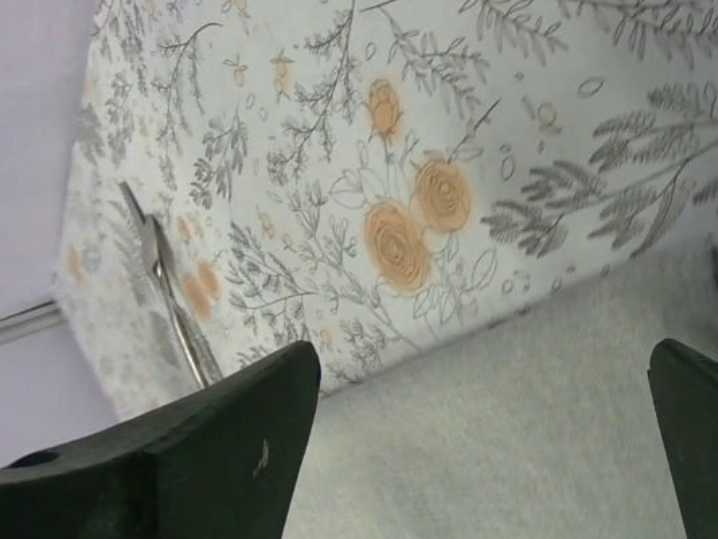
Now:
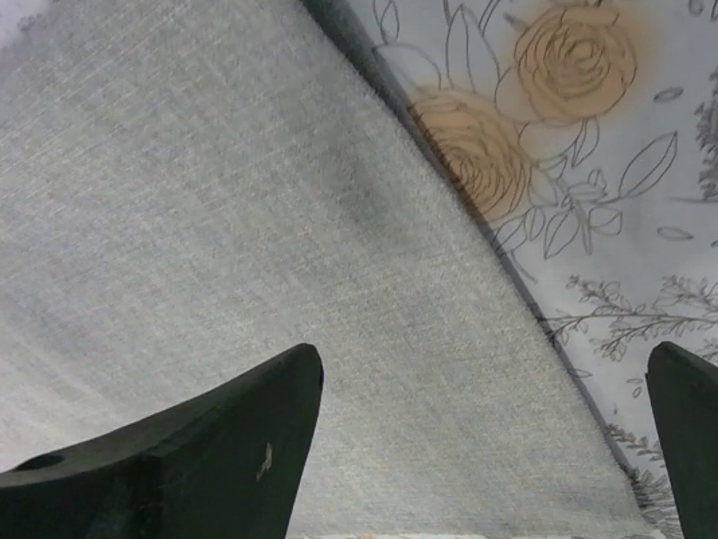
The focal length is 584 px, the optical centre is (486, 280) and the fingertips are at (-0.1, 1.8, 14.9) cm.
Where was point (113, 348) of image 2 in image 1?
out of view
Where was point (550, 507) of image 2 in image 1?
out of view
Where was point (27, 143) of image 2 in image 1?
[468, 396]
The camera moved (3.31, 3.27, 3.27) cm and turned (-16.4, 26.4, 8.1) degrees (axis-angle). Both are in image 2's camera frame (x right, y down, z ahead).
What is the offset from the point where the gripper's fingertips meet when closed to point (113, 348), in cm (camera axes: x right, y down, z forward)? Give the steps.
In image 1: out of view, so can't triangulate
Depth by eye ≈ 26.0 cm
Right of the camera ≈ -16.8 cm
Down from the camera ≈ 3.1 cm
Offset = (right, down, depth) − fingertips = (-16.8, 3.1, 26.0) − (-0.1, 1.8, 14.9) = (-16.7, 1.3, 11.1) cm
Is that point where the fingertips would close? no
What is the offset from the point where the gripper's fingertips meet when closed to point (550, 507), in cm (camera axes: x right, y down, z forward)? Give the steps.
In image 1: out of view, so can't triangulate
Depth by eye ≈ 24.9 cm
Right of the camera = (x − centre x) × depth ÷ focal length = (550 − 486) × 24.9 ÷ 584 = 2.7 cm
Down from the camera = (y − centre y) × depth ÷ focal length = (507 − 280) × 24.9 ÷ 584 = 9.7 cm
Offset = (right, down, depth) − fingertips = (2.7, 9.7, 24.9) − (-0.1, 1.8, 14.9) = (2.8, 7.9, 10.0) cm
Is that point where the fingertips would close? no
